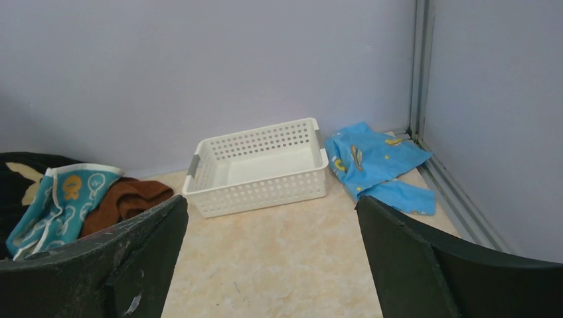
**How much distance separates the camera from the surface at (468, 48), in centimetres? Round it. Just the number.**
49

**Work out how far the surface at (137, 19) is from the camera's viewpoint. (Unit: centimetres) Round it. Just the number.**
60

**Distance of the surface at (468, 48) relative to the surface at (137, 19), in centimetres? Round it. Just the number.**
65

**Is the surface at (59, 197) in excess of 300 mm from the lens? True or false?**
True

